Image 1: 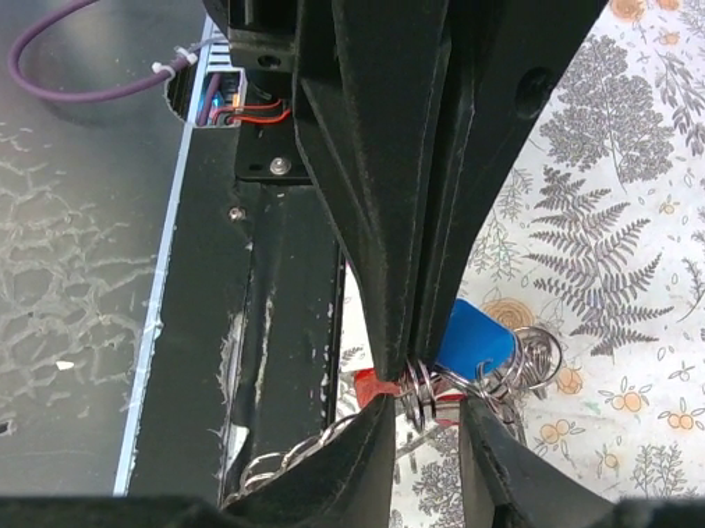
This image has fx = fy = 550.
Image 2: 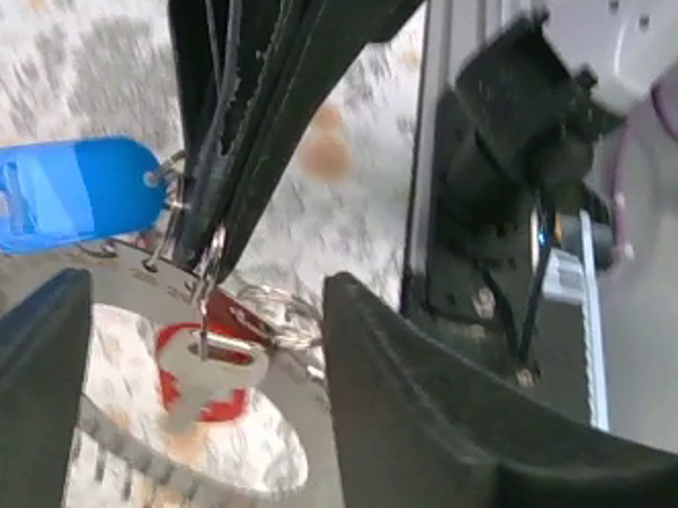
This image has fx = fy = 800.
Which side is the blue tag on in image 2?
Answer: left
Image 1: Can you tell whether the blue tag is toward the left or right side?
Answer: right
